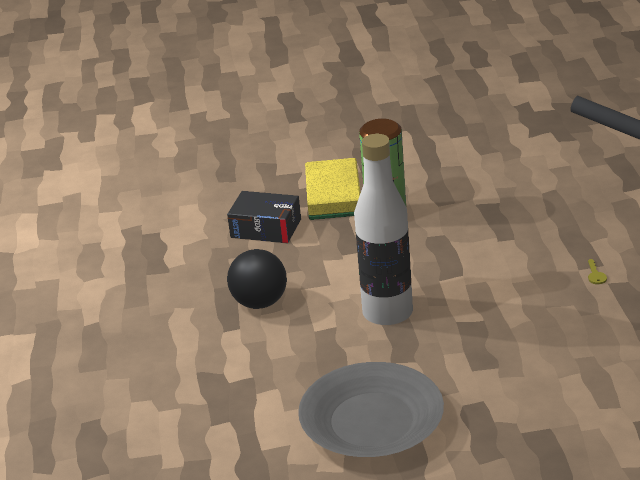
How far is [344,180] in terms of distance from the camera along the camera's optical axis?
1.93 m

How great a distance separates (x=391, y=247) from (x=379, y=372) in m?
0.14

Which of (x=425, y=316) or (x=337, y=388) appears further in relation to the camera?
(x=425, y=316)

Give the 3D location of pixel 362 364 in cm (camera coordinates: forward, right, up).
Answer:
(161.4, 4.7, -13.7)

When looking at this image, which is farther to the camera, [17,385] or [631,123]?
[631,123]

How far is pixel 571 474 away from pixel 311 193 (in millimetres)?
590

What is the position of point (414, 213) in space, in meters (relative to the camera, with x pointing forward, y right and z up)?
(1.896, 0.123, 0.034)

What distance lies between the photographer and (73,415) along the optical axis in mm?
1615

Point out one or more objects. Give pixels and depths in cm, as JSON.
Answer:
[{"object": "plate", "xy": [371, 409], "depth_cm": 157.5}, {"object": "ball", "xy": [256, 279], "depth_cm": 170.5}]

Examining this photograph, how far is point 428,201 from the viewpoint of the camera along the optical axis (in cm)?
191.7

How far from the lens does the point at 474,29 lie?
232.6 cm

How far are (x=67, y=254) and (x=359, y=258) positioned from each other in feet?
1.40

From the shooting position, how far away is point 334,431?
1.55m

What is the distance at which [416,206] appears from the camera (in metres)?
1.91

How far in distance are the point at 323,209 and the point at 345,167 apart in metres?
0.09

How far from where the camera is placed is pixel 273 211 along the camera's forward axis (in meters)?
1.86

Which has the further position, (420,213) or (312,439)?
(420,213)

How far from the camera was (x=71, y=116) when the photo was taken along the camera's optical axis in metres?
2.20
